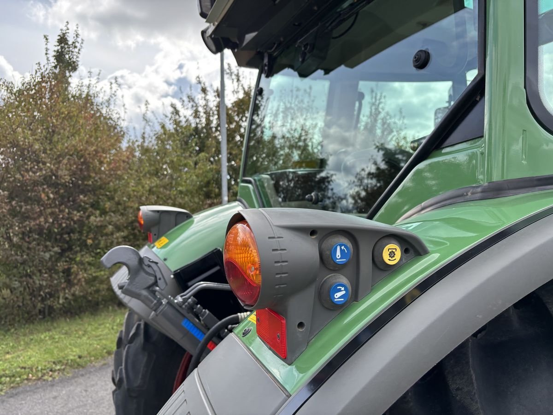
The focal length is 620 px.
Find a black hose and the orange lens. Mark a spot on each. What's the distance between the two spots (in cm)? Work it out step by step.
Black hose: at (208, 339), depth ≈ 149.0 cm
Orange lens: at (243, 263), depth ≈ 102.9 cm
Offset across the image ≈ 24.8 cm
Depth offset = 149.0 − 102.9 = 46.1 cm
Straight-line distance = √(offset across the image² + depth offset²) = √(24.8² + 46.1²) = 52.3 cm
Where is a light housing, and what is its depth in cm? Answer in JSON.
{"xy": [306, 268], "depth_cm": 100.5}
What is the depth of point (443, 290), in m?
1.009
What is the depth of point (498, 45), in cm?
119.4
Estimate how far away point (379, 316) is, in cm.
100.5
